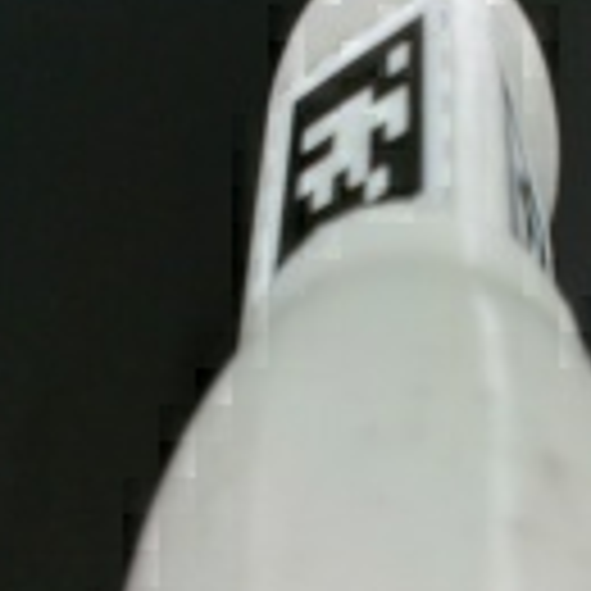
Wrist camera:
The camera is separated from the point at <152, 470> by 121 mm.
The distance from the camera to the point at <84, 275> is 136 mm.
In camera coordinates, the point at <279, 6> has a depth of 156 mm.
The 3D distance between the point at <279, 6> and the point at <84, 275> comes to 52 mm.
Seen from the camera, the point at <134, 75> lies at a depth of 153 mm.
The point at <111, 229> has a depth from the camera of 139 mm.
A straight line from the point at <575, 43> to the point at <111, 229> would be 96 mm long.
